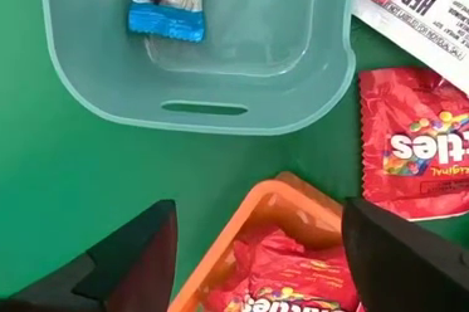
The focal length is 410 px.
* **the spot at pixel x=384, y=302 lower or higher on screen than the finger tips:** Lower.
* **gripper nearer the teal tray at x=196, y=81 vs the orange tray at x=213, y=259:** The orange tray.
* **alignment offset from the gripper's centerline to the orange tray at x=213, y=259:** Left 1.2 cm and down 3.7 cm.
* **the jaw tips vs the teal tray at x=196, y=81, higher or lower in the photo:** Lower.
